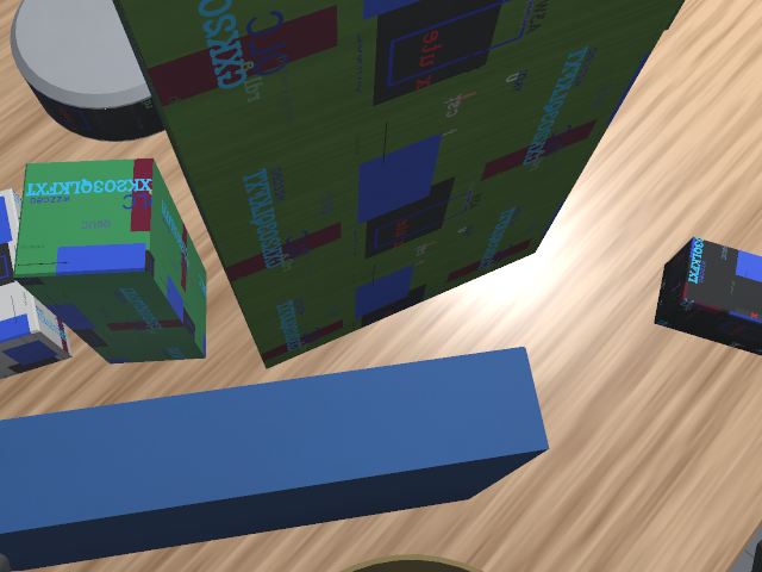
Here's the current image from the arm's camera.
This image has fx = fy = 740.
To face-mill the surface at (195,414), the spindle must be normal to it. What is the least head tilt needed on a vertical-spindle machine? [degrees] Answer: 0
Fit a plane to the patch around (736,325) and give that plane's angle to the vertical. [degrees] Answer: 0
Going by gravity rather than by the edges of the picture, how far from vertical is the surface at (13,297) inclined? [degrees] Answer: 90
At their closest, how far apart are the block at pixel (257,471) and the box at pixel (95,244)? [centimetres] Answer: 5
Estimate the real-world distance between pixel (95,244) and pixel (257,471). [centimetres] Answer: 9
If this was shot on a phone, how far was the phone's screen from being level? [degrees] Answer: 21
